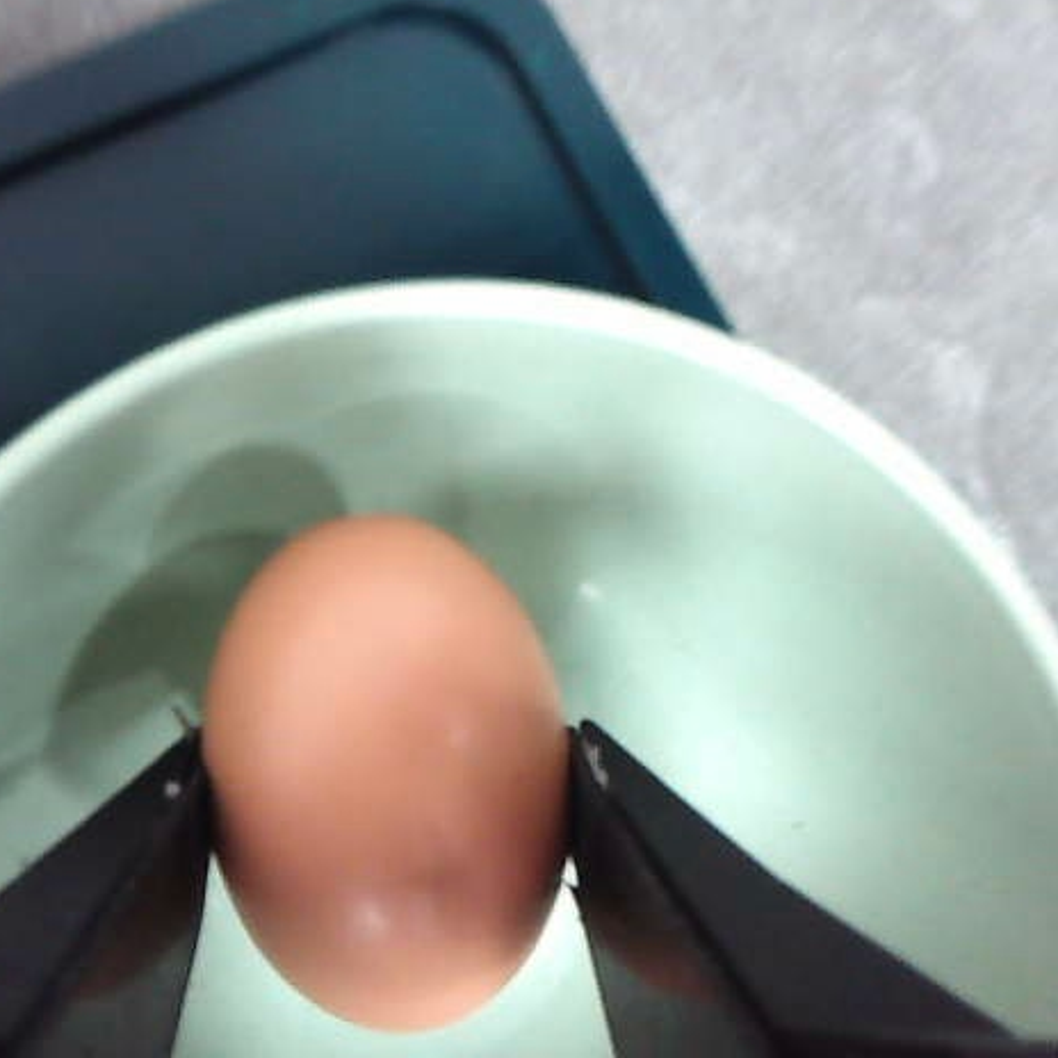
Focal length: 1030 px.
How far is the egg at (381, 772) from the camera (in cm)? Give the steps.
Real size ≈ 3.9 cm
Opposite edges: (208, 772), (566, 772)
Size in the image = 566 − 208 = 358 px
Distance from the camera = focal length × real size ÷ size in the image = 1030 × 3.9 ÷ 358 = 11.2 cm
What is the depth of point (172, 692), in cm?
15.0
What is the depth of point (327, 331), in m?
0.10
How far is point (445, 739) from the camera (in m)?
0.11
